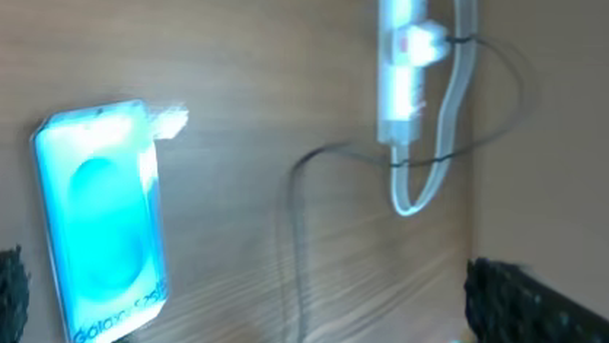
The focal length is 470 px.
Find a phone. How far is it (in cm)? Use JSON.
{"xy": [92, 142], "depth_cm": 29.1}
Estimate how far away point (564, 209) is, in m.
0.837
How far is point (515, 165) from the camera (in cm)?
89.1
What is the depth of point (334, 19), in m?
0.521
